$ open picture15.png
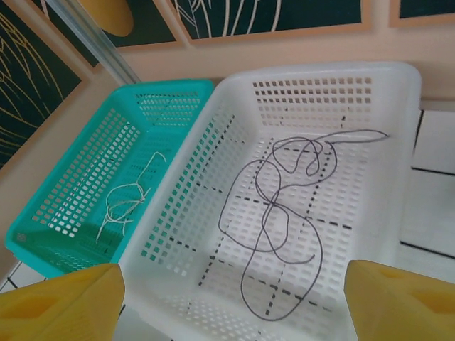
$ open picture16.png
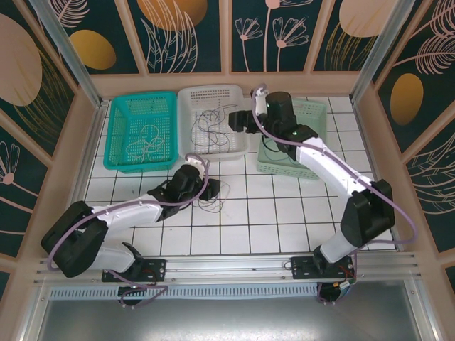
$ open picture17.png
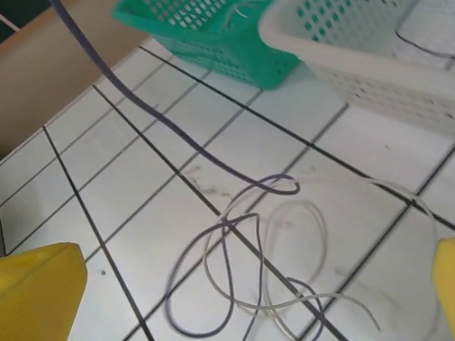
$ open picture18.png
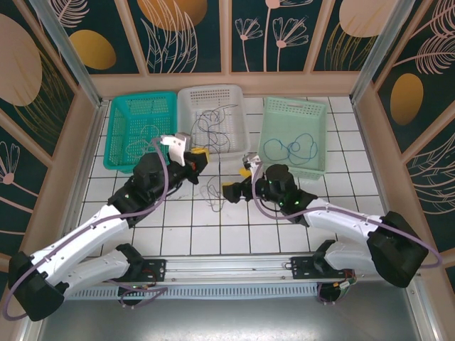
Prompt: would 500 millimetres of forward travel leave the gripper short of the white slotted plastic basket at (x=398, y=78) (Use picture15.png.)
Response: No

